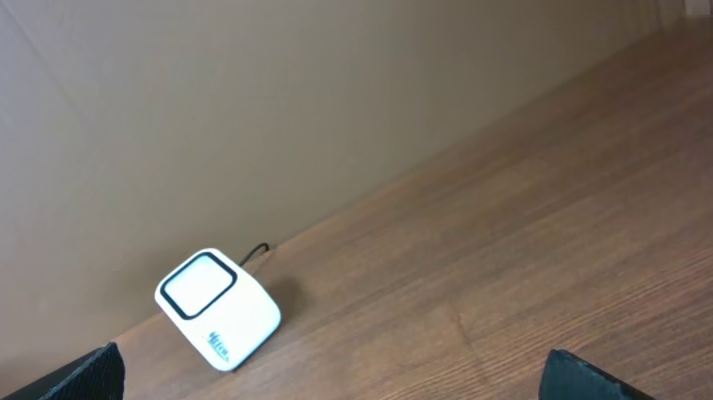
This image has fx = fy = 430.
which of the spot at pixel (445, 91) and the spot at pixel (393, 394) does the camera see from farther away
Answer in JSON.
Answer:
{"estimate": "spot at pixel (445, 91)"}
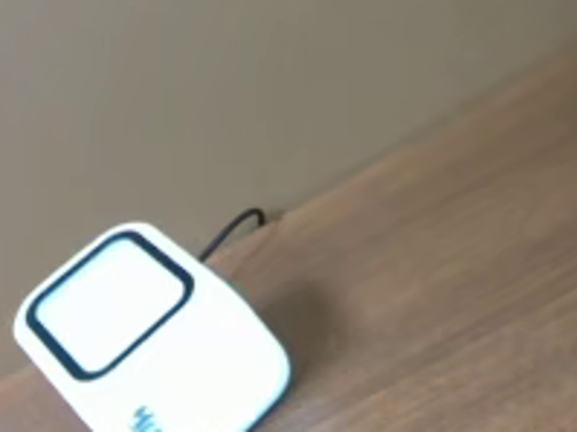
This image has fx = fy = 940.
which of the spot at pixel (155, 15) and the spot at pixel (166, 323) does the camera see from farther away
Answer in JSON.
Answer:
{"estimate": "spot at pixel (155, 15)"}
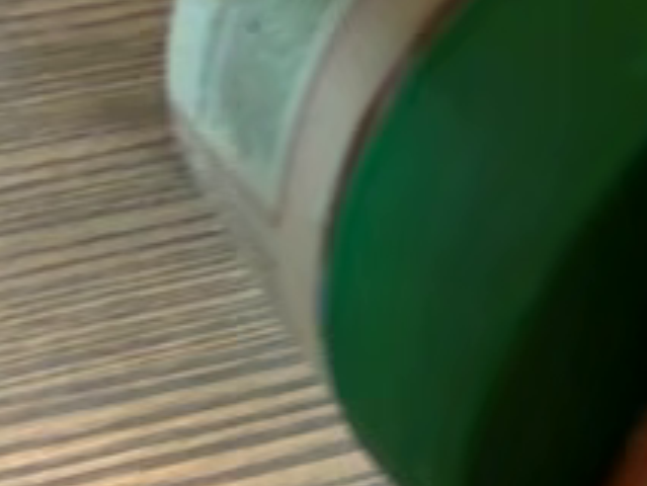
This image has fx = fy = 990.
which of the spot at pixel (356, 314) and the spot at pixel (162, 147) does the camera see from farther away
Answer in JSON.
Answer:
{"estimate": "spot at pixel (162, 147)"}
